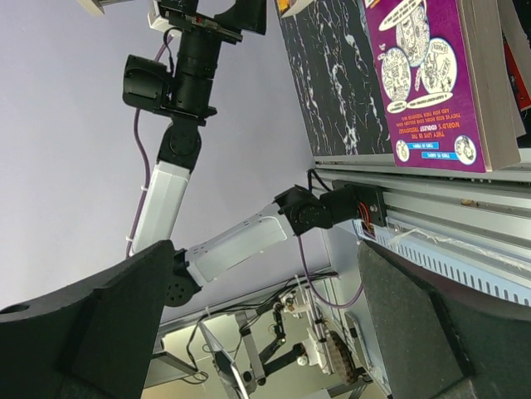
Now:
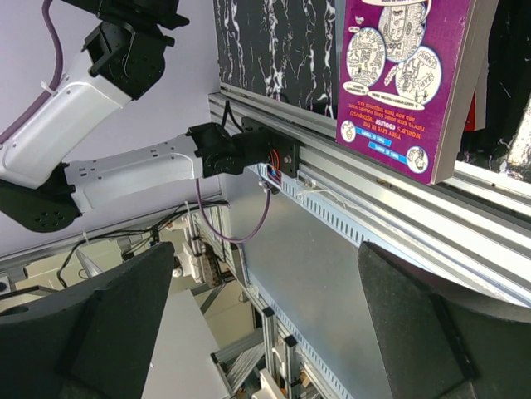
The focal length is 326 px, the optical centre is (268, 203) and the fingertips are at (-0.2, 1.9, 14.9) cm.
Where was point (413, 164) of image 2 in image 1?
[463, 156]
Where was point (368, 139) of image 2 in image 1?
[420, 150]
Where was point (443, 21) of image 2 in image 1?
[438, 8]
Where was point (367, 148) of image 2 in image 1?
[422, 159]
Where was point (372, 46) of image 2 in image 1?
[397, 63]
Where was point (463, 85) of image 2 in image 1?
[484, 57]
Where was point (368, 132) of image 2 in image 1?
[418, 143]
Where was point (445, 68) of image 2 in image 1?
[455, 47]
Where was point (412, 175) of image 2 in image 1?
[468, 169]
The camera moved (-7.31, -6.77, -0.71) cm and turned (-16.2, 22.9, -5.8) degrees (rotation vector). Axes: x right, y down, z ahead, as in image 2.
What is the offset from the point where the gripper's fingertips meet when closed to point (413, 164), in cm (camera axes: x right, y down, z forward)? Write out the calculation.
In image 1: (463, 156)
Lens distortion: small
With the camera's turn undone = (463, 156) rotated by (16.2, -22.9, 5.8) degrees = (328, 82)
Disparity in x = 328 - 413 = -85 px
Pixels from centre = 328 - 268 = 60 px
Depth = (focal length * move right - pixels from centre * move ahead) / disparity = (326 * (-7.31) - 60 * (-0.71)) / (-85) = (-2383.06 - (-42.6)) / (-85) = -2340.46 / (-85) = 27.5 cm
Right of the camera = (x - centre x) * depth / focal length = (413 - 268) * 27.5 / 326 = 12.2 cm
Down from the camera = (y - centre y) * depth / focal length = (164 - 203) * 27.5 / 326 = -3.3 cm
Offset = (right, down, depth) - fingertips = (12.2, -3.3, 27.5) - (-0.2, 1.9, 14.9) = (12.4, -5.2, 12.6) cm
Would closing now pinch that exact spot? no
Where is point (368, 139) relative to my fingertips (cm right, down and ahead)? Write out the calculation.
In image 1: (420, 150)
Lens distortion: small
With the camera's turn undone = (420, 150) rotated by (16.2, -22.9, 5.8) degrees = (294, 68)
Disparity in x = 294 - 368 = -74 px
Pixels from centre = 294 - 268 = 26 px
Depth = (focal length * move right - pixels from centre * move ahead) / disparity = (326 * (-7.31) - 26 * (-0.71)) / (-74) = (-2383.06 - (-18.46)) / (-74) = -2364.6 / (-74) = 32.0 cm
Right of the camera = (x - centre x) * depth / focal length = (368 - 268) * 32.0 / 326 = 9.8 cm
Down from the camera = (y - centre y) * depth / focal length = (139 - 203) * 32.0 / 326 = -6.3 cm
Offset = (right, down, depth) - fingertips = (9.8, -6.3, 32.0) - (-0.2, 1.9, 14.9) = (10.0, -8.2, 17.1) cm
Would closing now pinch that exact spot? no
